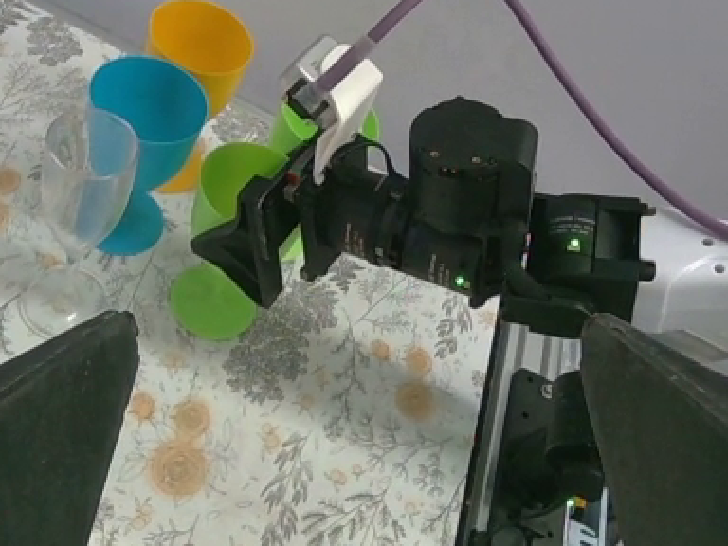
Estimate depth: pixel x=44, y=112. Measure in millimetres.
About 684 millimetres
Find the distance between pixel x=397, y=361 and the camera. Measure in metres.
About 0.70 metres
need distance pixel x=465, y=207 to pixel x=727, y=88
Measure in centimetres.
About 42 centimetres
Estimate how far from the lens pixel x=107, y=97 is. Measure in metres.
About 0.55 metres
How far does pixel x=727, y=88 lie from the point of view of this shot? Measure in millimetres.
About 680 millimetres
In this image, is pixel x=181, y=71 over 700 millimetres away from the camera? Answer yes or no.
No
